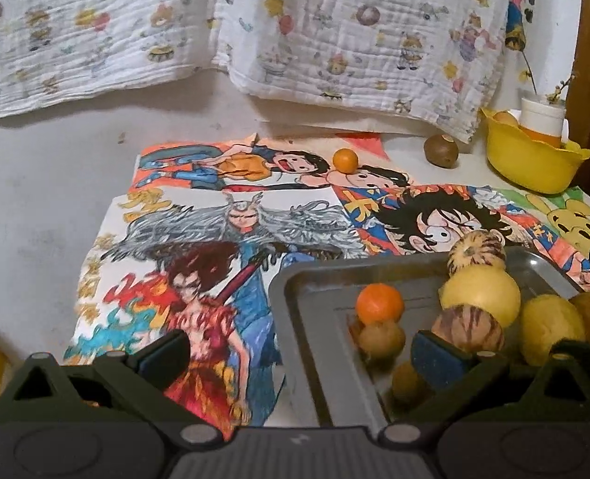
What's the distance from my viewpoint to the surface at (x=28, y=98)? approx. 368 millimetres
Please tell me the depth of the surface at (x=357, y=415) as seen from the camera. approx. 178 millimetres
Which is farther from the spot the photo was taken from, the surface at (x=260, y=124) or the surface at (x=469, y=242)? the surface at (x=260, y=124)
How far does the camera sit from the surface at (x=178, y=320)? approx. 227 millimetres
